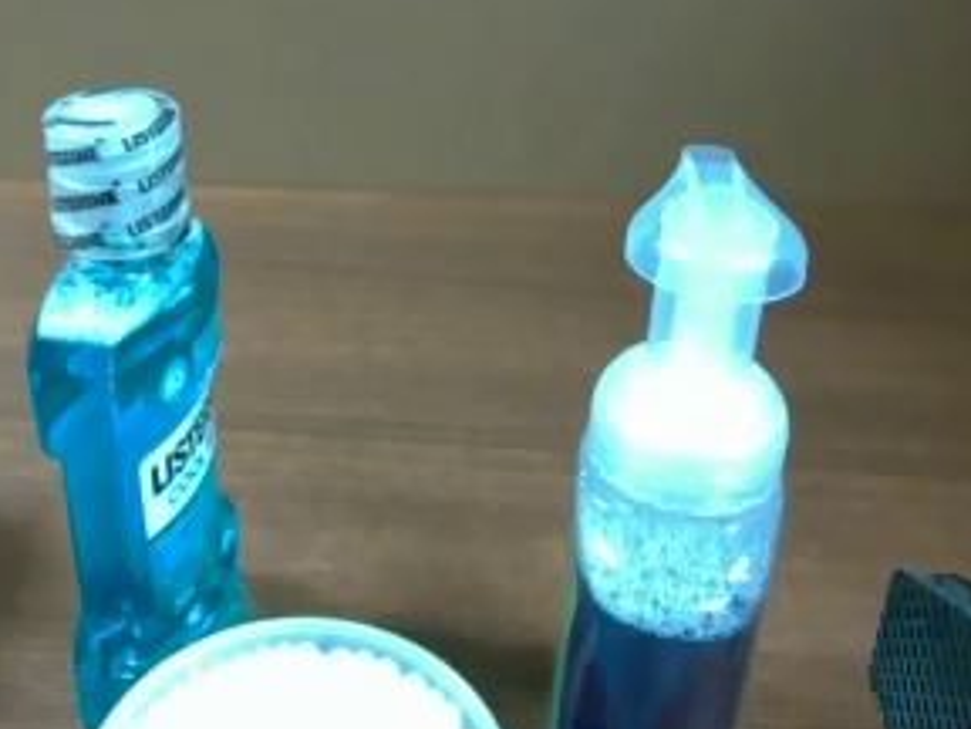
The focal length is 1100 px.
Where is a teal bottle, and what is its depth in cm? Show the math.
Location: (133, 325)
Edge pixels: (35, 415), (213, 401)
Size in the image = √((213 - 35)² + (415 - 401)²) = 179 px
Physical size ≈ 4.3 cm
Depth = focal length · physical size / size in the image = 1100 · 4.3 / 179 = 26.4 cm
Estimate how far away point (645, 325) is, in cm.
51.0
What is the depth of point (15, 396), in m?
0.447
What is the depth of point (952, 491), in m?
0.406
